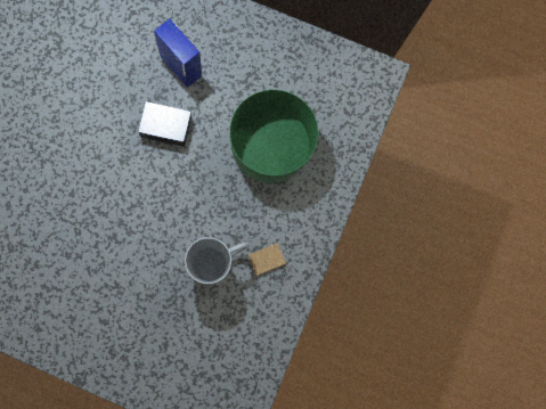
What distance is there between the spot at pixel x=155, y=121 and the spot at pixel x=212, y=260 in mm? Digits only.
281
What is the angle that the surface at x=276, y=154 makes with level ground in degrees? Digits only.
0
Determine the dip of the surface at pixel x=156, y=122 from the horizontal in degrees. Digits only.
0
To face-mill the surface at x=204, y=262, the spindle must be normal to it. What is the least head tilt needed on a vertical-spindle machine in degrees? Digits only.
0
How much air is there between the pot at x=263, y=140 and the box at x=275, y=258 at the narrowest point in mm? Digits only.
115
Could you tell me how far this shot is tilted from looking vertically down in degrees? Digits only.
11
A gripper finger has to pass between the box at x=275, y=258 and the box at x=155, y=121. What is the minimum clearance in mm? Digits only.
241
